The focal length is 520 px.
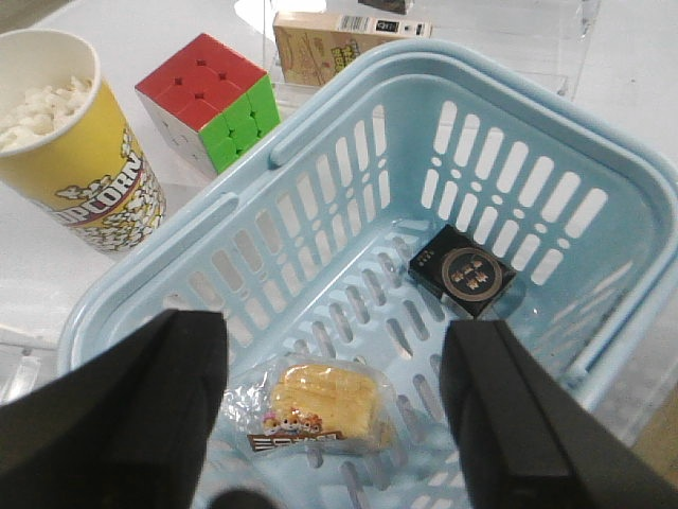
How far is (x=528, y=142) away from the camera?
336 millimetres

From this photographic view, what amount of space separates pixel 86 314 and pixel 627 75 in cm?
56.2

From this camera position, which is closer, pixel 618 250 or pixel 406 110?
pixel 618 250

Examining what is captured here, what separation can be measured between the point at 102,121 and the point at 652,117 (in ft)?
1.679

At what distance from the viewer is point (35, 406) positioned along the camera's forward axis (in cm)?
7.4

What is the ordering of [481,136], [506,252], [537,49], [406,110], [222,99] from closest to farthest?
[481,136] → [406,110] → [506,252] → [222,99] → [537,49]

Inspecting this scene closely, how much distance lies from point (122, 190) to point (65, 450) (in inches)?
15.66

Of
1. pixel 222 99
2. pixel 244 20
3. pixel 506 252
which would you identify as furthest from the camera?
pixel 244 20

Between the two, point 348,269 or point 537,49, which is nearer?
point 348,269

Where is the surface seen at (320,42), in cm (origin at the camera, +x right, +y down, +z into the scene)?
(-1.9, -18.7, 51.8)

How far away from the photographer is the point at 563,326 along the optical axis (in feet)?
1.141

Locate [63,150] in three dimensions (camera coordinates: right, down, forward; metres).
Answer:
(-0.190, -0.055, 0.359)

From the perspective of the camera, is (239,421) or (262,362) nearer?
(239,421)

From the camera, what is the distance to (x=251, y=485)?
1.151 ft

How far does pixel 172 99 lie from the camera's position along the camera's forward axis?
0.462 metres

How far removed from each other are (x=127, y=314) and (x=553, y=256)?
313 mm

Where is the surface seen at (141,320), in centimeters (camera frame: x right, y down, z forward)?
(-11.4, 5.2, 30.1)

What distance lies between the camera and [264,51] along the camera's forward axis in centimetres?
59.5

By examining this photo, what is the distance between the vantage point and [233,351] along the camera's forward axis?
0.418 metres

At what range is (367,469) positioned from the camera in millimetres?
382

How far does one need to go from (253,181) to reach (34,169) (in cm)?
16.4

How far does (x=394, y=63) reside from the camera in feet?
1.149

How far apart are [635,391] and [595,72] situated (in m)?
0.336
